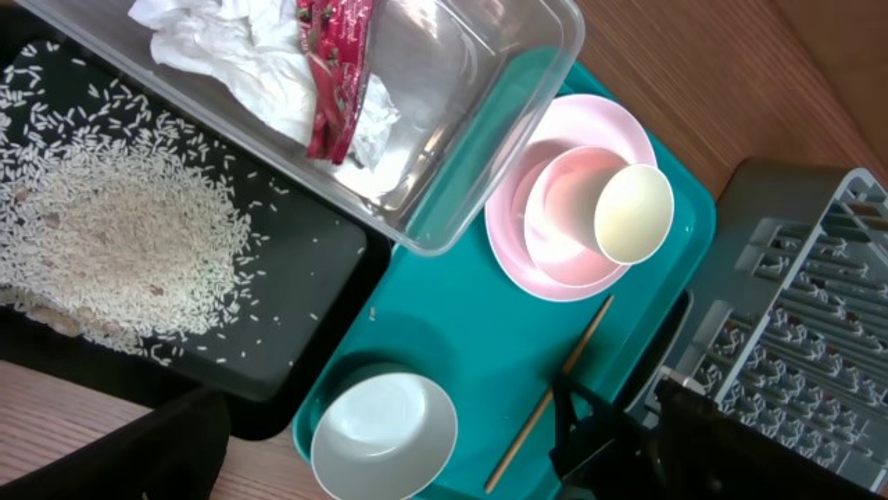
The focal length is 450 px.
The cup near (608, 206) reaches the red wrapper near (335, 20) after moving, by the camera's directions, 190 mm to the left, 111 mm up and 54 mm back.
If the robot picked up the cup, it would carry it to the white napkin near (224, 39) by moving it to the left in the frame.
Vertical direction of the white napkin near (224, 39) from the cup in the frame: up
